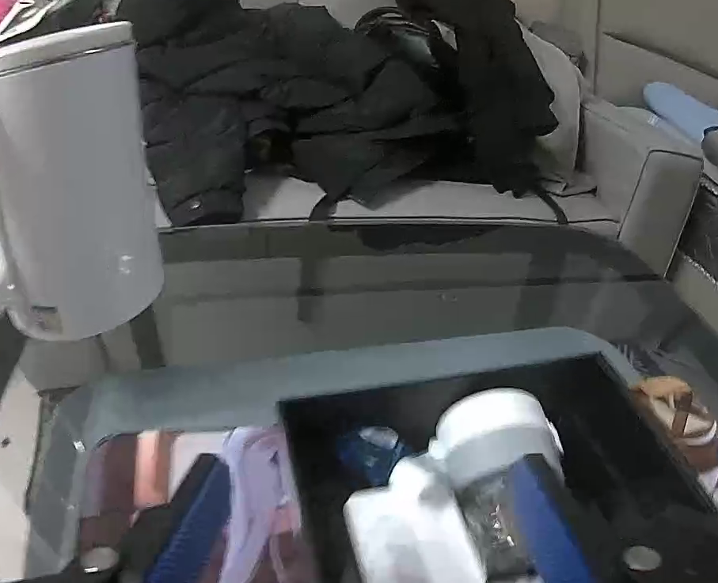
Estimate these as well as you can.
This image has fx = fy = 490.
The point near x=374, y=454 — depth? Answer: 191 millimeters
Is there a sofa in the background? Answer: Yes, there is.
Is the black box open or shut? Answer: The black box is open at the top.
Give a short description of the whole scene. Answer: A gripper is held over a glass-topped table, with a black box holding white items and a small blue object below it. A tall white container stands at the left. Behind the table, dark clothing is piled on a light-coloured sofa.
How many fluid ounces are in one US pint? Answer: One US pint is 16 US fluid ounces.
